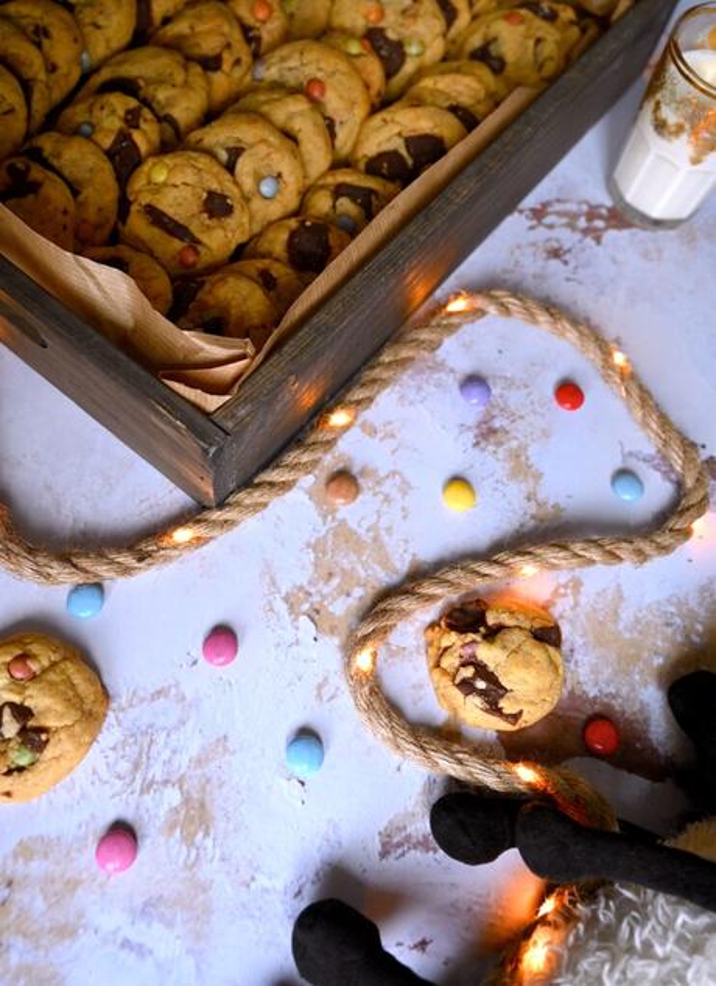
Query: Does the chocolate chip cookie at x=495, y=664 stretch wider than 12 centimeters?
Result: No.
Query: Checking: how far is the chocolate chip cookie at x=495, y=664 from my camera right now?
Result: I'd say 56.7 centimeters.
